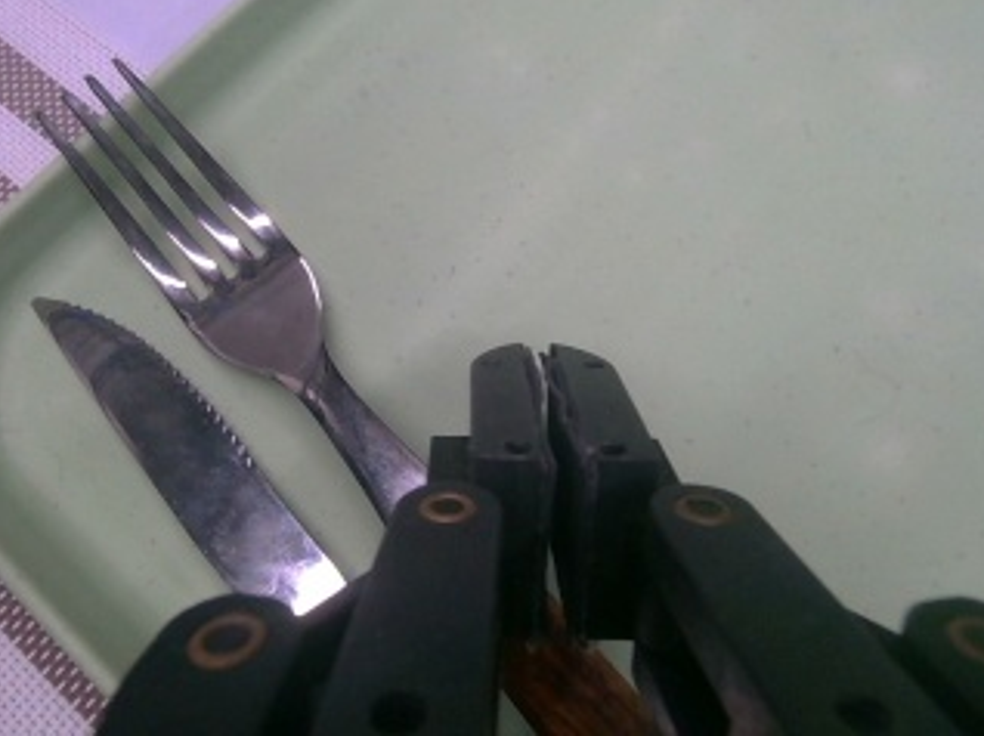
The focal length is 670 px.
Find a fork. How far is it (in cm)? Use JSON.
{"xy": [252, 310], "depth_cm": 12.4}
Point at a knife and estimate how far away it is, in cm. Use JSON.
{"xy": [261, 548], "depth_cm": 11.1}
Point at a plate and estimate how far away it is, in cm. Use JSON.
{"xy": [768, 199], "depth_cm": 12.9}
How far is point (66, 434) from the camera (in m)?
0.119
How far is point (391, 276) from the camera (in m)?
0.126
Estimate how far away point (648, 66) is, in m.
0.138
